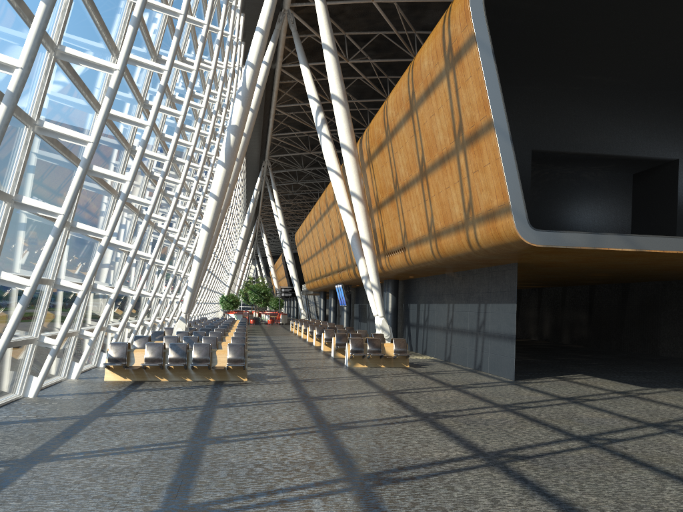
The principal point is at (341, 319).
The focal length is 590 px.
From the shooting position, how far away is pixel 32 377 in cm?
1101

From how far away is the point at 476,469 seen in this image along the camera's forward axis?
22.0 feet

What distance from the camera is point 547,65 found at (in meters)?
15.6

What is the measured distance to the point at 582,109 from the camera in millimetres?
17610

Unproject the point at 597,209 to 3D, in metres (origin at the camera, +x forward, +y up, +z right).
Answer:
(20.16, 3.78, 8.79)

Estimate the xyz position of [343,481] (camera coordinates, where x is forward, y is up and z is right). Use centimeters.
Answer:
(612, -169, 2)

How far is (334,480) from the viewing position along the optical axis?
6.16 metres

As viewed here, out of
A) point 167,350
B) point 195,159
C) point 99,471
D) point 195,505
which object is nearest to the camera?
point 195,505

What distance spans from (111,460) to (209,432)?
1.75 meters

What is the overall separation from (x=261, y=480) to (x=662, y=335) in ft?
77.7

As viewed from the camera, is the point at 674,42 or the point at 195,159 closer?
the point at 674,42

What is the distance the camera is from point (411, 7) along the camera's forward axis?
30.9 meters

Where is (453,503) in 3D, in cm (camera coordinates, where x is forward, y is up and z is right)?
(553, -172, 106)

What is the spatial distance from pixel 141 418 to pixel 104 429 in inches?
34.2

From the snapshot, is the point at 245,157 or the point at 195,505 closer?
the point at 195,505

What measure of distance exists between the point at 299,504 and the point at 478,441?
353 centimetres

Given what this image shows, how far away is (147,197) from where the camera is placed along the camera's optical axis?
1729cm

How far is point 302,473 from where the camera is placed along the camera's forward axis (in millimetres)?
6405

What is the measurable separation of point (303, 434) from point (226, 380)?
6.05 meters

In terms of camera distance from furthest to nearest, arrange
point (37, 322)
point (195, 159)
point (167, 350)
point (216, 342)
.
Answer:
point (195, 159), point (216, 342), point (167, 350), point (37, 322)

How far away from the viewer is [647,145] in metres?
18.0

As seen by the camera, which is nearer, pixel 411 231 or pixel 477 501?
pixel 477 501

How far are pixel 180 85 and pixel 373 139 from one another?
619 centimetres
